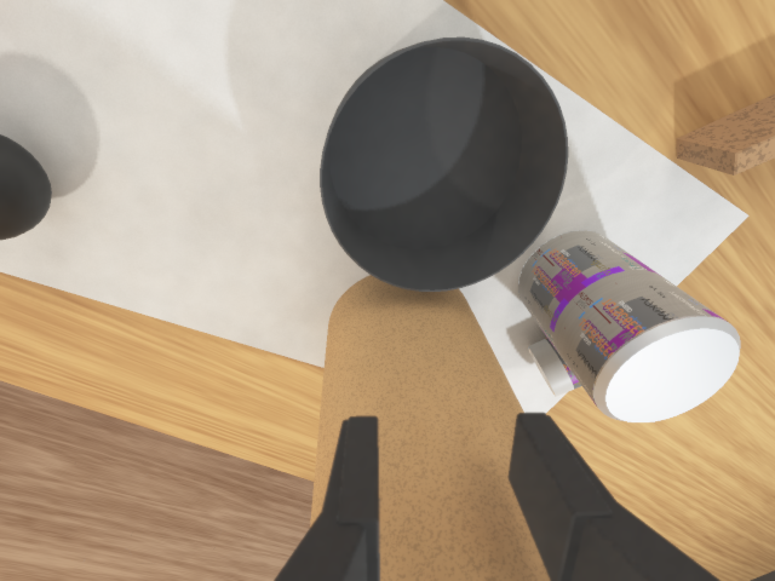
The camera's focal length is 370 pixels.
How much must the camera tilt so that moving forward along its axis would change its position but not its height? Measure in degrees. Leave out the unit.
57
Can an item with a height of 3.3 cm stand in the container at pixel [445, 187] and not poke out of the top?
Yes.
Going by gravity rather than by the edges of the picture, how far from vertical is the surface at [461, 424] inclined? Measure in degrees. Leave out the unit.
0
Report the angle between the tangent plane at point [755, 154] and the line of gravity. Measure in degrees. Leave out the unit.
89
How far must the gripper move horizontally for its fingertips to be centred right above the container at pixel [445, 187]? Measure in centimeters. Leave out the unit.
4.8
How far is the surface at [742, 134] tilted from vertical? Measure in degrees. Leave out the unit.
0
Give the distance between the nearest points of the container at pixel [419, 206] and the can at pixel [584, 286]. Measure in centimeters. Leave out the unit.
4.4
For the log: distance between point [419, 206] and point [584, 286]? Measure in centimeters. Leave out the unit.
10.9
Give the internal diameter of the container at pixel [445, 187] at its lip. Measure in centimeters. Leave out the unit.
11.7
